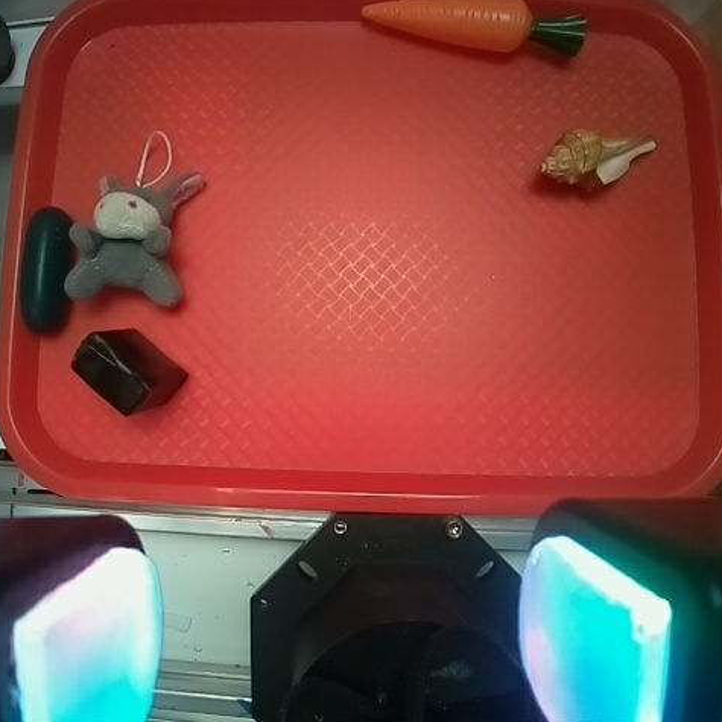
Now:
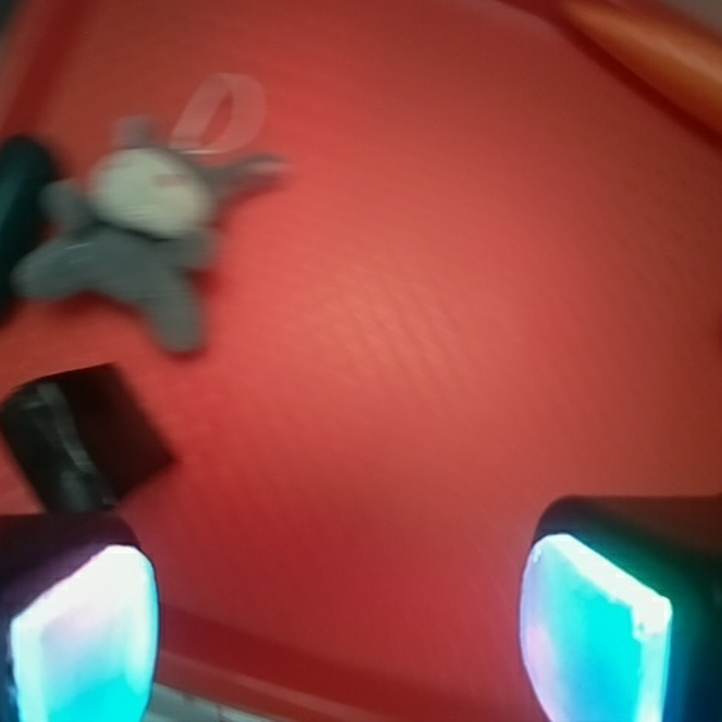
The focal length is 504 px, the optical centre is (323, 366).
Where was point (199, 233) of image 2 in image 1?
[164, 229]
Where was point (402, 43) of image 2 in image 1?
[258, 72]
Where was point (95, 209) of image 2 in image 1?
[100, 231]
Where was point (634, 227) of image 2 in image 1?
[447, 138]
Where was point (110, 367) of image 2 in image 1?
[133, 329]
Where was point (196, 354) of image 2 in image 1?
[182, 307]
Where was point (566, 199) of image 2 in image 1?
[394, 136]
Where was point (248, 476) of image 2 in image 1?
[238, 373]
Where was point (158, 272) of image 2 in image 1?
[145, 260]
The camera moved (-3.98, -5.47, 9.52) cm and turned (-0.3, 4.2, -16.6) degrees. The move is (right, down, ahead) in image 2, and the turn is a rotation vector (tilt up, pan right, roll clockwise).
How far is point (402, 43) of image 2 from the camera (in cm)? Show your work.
Same point in image 1: (258, 72)
Lens distortion: too large to triangulate
Depth by eye ≈ 19.8 cm
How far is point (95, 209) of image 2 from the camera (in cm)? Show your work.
Same point in image 1: (100, 231)
Lens distortion: small
With the camera's turn undone = (100, 231) rotated by (0.3, -4.2, 16.6) degrees = (105, 158)
Parallax in y = 158 - 209 = -51 px
Pixels from centre = 158 - 366 = -208 px
Depth = (focal length × move down - pixels from centre × move ahead) / parallax = (504 × (-5.47) - (-208) × 9.52) / (-51) = (-2756.88 - (-1980.16)) / (-51) = -776.72 / (-51) = 15.2 cm
